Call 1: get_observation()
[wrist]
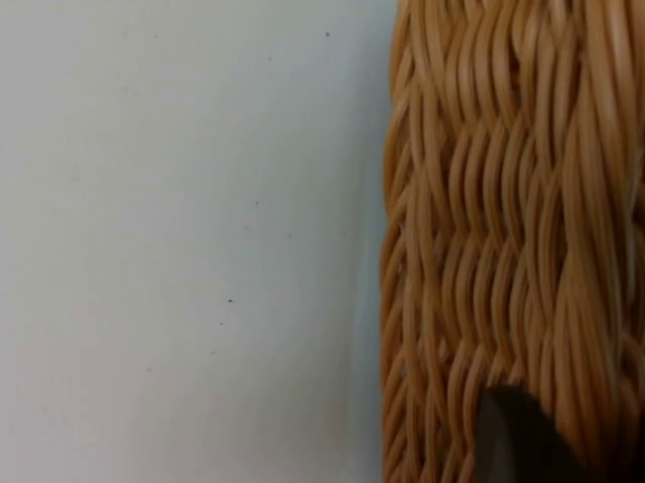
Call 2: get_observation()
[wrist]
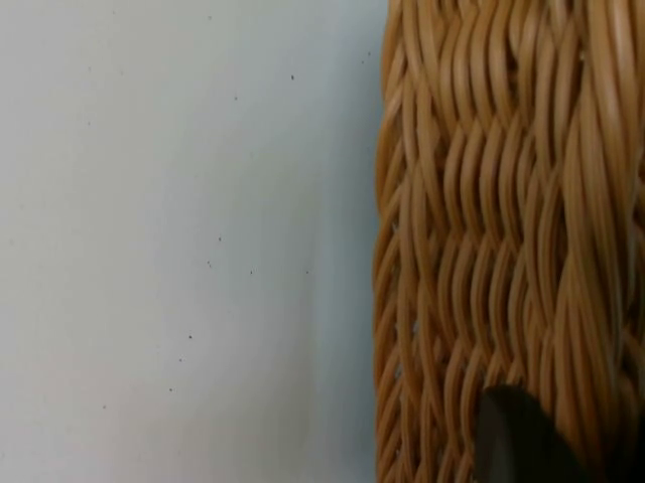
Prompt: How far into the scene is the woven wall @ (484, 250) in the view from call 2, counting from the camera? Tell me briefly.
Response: Around 13.2 cm.

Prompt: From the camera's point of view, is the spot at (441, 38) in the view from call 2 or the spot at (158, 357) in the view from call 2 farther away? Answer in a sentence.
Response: It's the spot at (158, 357) in the view from call 2.

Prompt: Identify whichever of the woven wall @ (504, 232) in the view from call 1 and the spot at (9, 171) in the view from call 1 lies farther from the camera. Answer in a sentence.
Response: The spot at (9, 171) in the view from call 1 is further.

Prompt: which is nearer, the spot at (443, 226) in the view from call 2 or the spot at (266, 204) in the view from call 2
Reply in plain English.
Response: The spot at (443, 226) in the view from call 2, I think.

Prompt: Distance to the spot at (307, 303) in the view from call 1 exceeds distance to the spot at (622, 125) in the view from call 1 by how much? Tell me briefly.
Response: 12.8 cm more distance.

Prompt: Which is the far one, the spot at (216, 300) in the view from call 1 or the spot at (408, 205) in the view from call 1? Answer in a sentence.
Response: I think the spot at (216, 300) in the view from call 1.

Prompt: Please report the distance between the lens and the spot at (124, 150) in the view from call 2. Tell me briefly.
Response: Roughly 18.6 cm from the viewpoint.

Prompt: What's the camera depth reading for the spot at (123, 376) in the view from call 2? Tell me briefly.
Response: About 19.6 cm.

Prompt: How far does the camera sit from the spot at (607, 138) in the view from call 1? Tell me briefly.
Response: Depth: 9.9 cm.

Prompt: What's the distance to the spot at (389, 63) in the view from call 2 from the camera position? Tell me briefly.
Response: Estimated at 14.7 cm.

